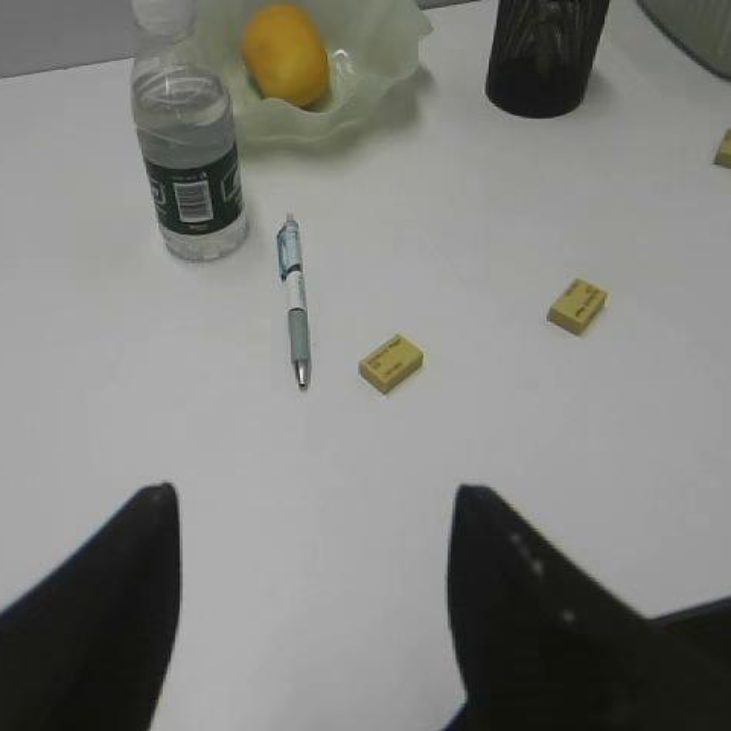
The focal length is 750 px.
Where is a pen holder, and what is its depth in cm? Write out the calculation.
Location: (547, 55)
Endpoints: (492, 46), (593, 63)
Size in pixels = √((593 − 492)² + (63 − 46)²) = 102 px
Actual size ≈ 7.7 cm
Depth = focal length × actual size ÷ size in pixels = 750 × 7.7 ÷ 102 = 56.6 cm
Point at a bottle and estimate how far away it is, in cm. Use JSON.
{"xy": [188, 153], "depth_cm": 44.0}
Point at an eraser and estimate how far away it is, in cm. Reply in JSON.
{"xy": [390, 363], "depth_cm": 42.6}
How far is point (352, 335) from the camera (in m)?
0.45
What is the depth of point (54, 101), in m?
0.64
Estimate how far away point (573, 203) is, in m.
0.52
